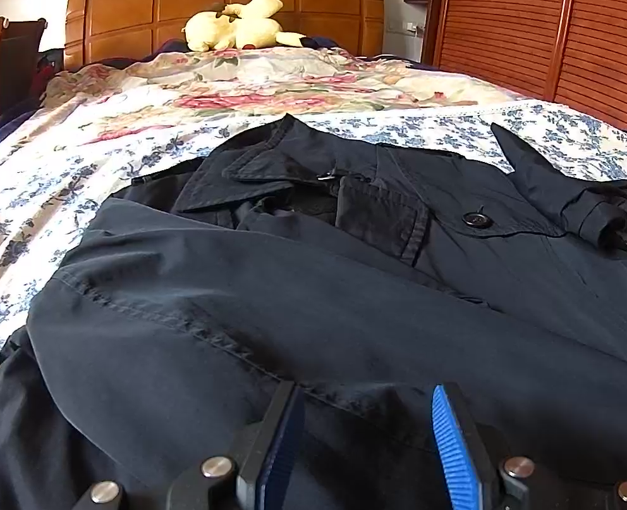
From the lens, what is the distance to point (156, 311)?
6.94 inches

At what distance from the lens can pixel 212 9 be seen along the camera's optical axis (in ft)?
4.530

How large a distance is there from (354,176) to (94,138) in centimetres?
51.4

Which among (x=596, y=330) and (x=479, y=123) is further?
(x=479, y=123)

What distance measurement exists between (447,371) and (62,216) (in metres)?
0.375

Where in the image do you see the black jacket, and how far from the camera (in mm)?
[261, 328], 183 mm

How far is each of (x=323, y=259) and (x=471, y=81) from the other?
32.22 inches

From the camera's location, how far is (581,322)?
193 mm

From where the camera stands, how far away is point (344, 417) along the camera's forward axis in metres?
0.135

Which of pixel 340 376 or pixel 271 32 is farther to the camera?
pixel 271 32

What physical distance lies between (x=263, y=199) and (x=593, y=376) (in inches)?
10.51

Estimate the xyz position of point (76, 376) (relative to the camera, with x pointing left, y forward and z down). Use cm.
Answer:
(10.5, 14.0, 4.8)

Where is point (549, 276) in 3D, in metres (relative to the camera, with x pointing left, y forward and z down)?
(-0.165, 0.236, 0.012)

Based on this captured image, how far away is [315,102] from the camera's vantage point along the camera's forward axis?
30.26 inches

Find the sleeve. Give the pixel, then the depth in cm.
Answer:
[596, 209], 25.1 cm

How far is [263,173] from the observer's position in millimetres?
351

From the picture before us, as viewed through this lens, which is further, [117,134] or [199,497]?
[117,134]

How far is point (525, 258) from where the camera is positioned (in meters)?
0.258

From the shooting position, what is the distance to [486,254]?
269mm
